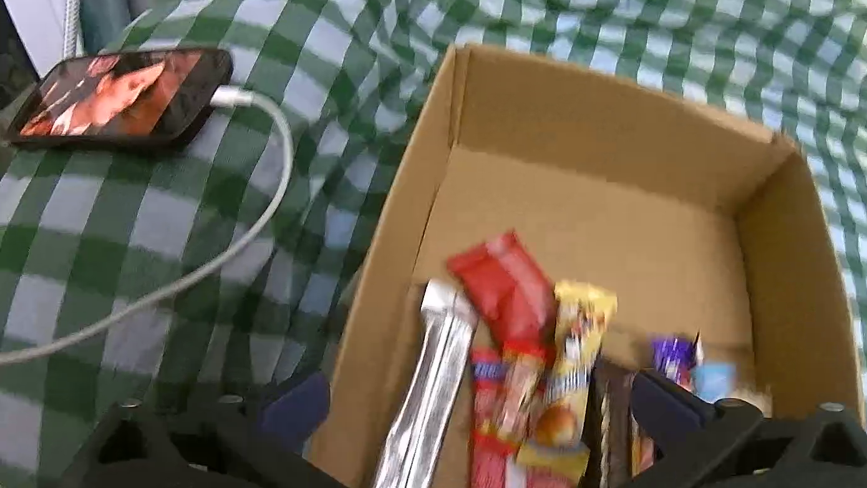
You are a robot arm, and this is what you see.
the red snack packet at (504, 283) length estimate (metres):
0.076
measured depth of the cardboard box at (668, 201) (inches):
14.8
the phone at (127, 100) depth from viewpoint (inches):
7.3
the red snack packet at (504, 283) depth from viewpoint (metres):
0.300
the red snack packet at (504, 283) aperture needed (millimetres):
51
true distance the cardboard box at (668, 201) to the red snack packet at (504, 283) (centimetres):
17.6
